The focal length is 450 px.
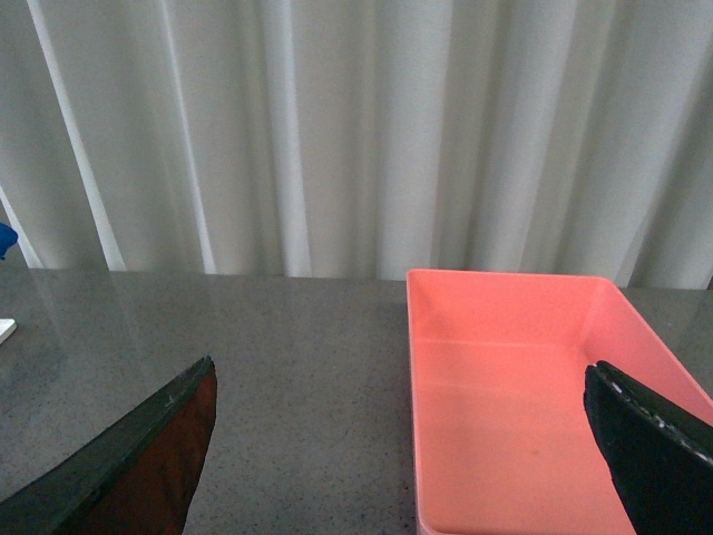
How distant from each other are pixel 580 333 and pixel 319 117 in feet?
1.455

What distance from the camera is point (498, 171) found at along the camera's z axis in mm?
638

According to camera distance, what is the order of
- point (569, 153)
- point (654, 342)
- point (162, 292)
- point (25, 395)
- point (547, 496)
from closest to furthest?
point (547, 496) → point (654, 342) → point (25, 395) → point (569, 153) → point (162, 292)

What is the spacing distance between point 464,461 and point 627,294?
1.475 ft

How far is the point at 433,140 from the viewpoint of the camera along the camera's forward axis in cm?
60.8

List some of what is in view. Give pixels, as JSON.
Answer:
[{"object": "bin", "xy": [506, 275]}]

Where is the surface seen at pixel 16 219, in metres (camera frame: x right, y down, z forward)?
(-0.545, -0.087, 0.703)

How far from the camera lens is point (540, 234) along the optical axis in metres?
0.685

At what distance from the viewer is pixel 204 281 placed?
728mm

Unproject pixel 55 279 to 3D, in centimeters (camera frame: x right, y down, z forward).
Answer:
(-50.1, 1.0, 73.0)

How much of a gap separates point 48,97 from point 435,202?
578 mm

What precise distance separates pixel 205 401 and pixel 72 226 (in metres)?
0.801

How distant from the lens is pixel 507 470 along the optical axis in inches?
15.97

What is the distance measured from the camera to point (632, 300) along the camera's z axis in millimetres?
676

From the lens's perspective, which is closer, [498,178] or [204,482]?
[204,482]

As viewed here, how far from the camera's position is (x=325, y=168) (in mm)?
645

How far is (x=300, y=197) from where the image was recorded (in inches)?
25.86

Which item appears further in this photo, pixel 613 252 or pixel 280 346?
pixel 613 252
